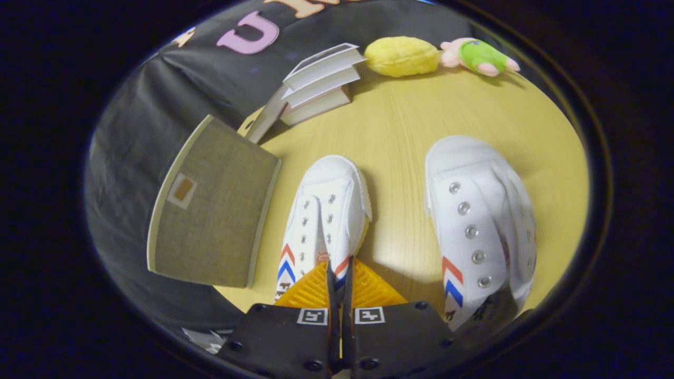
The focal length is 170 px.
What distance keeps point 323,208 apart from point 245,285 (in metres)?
0.226

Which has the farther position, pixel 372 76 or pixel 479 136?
pixel 372 76

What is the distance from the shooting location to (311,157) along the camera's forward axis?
0.284 meters

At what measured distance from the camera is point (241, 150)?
0.785 feet

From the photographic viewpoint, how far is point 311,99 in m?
0.294

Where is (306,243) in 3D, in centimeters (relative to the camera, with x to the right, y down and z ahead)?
(-3.1, 4.8, 14.7)

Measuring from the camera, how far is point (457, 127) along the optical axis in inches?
6.73

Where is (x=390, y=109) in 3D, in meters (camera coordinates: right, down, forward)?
(0.079, -0.162, 0.239)

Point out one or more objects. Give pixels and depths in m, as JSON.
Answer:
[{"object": "storage box", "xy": [214, 210], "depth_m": 0.194}]

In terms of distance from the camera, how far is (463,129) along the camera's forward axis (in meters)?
0.166

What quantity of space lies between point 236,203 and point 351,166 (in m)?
0.188

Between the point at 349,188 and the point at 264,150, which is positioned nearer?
the point at 349,188

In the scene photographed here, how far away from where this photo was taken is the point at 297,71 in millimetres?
241

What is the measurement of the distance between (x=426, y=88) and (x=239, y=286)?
50.3cm

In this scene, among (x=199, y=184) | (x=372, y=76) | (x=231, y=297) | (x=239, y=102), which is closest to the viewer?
(x=199, y=184)

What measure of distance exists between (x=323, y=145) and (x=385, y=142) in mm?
110

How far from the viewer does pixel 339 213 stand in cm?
14.4

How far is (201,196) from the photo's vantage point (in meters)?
0.176
